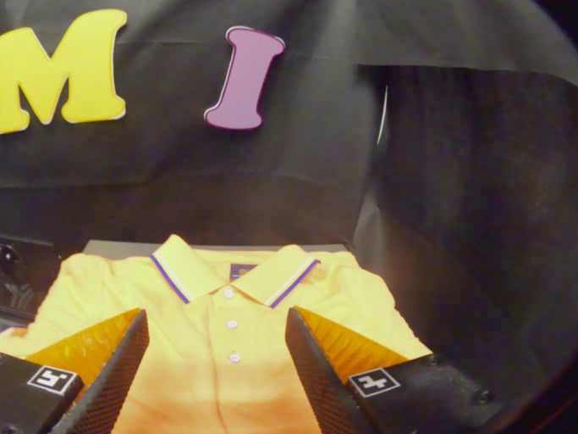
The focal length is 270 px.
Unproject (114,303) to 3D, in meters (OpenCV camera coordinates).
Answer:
(-0.147, 0.092, 0.192)

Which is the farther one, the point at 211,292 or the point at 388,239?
the point at 388,239

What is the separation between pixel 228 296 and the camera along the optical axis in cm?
23.7

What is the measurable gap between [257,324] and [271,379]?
6.1 centimetres

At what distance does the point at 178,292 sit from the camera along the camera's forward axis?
227mm

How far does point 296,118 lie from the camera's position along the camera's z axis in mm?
604

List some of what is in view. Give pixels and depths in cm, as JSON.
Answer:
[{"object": "shirt", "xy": [224, 338], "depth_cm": 19.3}]

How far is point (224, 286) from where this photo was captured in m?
0.25

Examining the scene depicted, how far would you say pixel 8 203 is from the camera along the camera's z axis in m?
0.44

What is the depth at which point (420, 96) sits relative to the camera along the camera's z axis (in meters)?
0.50

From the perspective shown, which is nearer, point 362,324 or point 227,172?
point 362,324

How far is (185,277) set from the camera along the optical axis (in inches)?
9.58

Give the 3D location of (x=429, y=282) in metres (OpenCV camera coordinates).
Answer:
(0.337, 0.172, 0.556)

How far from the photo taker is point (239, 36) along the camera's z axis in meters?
0.47

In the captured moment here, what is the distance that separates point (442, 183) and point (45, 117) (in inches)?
35.12

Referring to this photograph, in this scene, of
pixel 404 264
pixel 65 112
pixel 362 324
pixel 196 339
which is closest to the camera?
pixel 196 339

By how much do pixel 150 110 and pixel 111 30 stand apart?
251 mm

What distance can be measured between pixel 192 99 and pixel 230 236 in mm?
407
